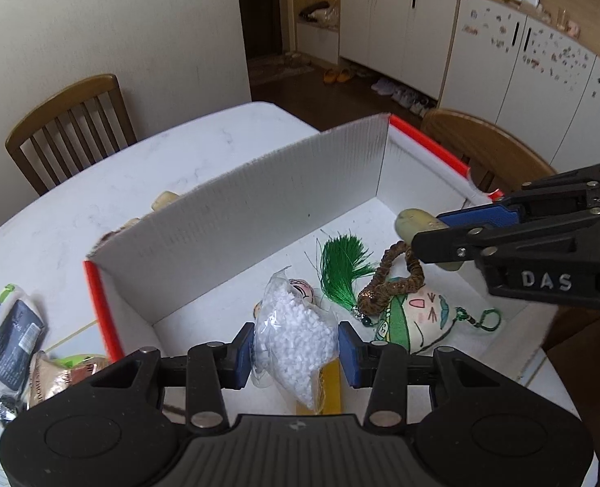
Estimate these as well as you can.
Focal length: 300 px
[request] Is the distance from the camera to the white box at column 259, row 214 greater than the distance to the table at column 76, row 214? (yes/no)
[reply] No
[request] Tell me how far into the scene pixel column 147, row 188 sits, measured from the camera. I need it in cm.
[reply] 36.3
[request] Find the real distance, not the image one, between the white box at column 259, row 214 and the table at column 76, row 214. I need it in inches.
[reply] 11.8
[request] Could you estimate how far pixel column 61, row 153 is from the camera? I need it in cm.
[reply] 80.0
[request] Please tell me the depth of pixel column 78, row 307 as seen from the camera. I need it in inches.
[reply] 10.2
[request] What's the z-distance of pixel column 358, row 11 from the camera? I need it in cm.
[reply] 171.6
